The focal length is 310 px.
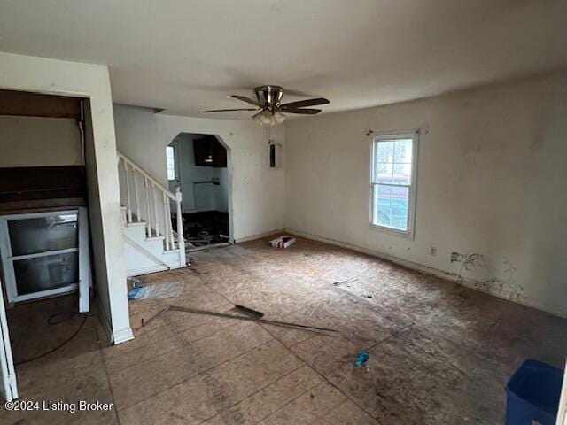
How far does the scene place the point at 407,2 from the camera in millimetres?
1535

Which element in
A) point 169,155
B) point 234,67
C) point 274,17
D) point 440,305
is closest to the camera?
point 274,17

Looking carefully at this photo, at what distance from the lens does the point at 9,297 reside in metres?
3.47

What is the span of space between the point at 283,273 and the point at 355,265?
117 cm

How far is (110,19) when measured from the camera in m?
1.67

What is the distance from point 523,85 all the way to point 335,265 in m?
3.20

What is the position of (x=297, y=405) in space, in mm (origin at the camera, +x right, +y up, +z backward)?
(94, -1316, -2088)

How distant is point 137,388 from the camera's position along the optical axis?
7.43ft

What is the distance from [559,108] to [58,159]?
5634mm

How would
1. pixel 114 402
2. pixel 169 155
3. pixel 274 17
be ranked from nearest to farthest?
pixel 274 17 → pixel 114 402 → pixel 169 155

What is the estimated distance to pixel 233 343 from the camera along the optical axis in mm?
2801

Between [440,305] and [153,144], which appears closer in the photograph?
[440,305]

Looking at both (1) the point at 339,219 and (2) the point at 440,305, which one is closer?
(2) the point at 440,305

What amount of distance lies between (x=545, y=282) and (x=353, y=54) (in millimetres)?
3168

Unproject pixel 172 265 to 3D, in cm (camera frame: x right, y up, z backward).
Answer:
(-172, -82, -473)

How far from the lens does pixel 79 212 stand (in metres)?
3.73

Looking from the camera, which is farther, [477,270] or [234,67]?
[477,270]

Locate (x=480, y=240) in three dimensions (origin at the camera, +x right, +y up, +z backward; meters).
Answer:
(2.44, -0.35, -3.78)

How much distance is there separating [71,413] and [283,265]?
318 centimetres

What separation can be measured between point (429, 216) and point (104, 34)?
13.6 feet

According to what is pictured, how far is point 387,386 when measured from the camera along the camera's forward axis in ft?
7.39

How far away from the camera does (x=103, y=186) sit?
8.55 ft

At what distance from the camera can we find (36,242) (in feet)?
11.9
